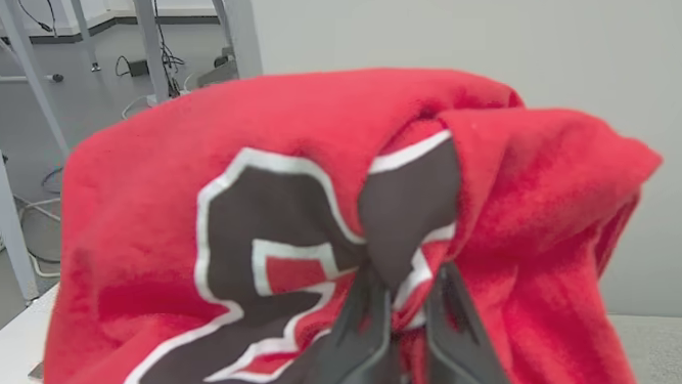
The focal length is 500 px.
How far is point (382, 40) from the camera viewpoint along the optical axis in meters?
0.521

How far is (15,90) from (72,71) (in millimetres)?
232

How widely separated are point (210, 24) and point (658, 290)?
276.0 cm

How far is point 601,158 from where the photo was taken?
0.105 metres

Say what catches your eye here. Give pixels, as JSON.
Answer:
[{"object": "garment", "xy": [244, 225]}]

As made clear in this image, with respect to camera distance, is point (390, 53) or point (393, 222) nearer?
point (393, 222)

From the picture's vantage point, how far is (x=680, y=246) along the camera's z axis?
0.557 meters

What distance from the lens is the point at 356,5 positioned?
509 millimetres

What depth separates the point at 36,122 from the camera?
1.844 metres

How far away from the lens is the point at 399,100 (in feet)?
0.342

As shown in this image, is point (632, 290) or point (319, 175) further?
point (632, 290)

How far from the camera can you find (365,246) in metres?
0.097

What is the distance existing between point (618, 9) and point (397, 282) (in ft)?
1.540

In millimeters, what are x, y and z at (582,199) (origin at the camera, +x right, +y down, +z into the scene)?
(51, 1, 102)

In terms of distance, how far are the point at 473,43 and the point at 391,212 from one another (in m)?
0.448

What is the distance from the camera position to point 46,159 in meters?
1.582

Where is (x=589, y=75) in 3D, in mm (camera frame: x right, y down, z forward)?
(247, -117, 487)

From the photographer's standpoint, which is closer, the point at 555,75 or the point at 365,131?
the point at 365,131
